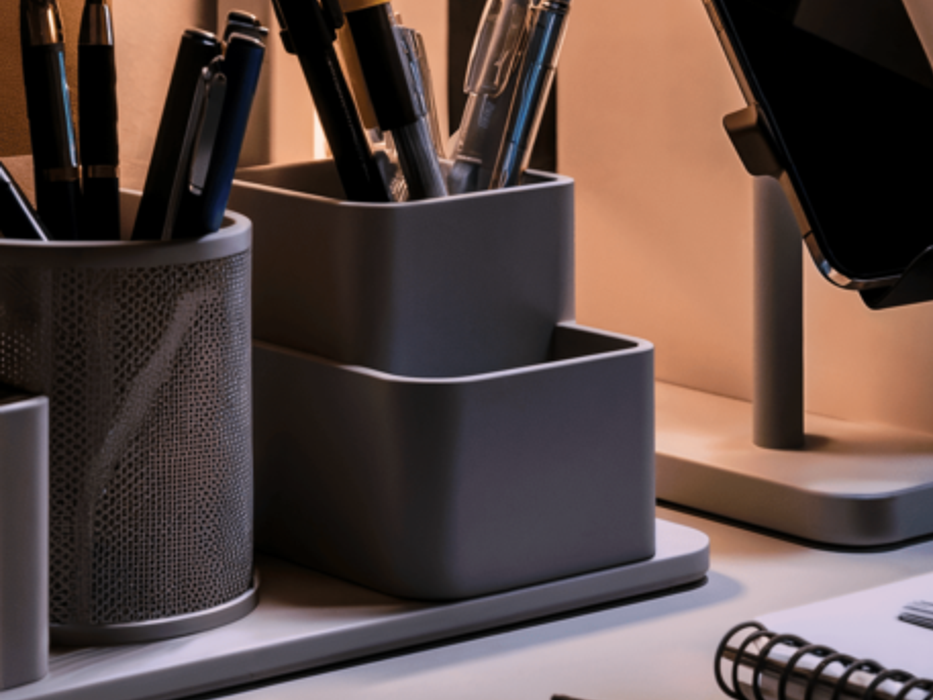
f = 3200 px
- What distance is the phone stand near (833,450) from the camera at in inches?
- 36.0 inches
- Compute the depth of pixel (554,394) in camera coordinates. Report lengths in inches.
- 31.8 inches
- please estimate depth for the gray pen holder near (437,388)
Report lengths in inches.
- 31.2 inches
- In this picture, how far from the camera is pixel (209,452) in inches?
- 30.7 inches
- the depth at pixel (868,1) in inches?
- 36.6 inches
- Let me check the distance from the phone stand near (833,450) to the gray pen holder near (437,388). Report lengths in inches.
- 6.5 inches
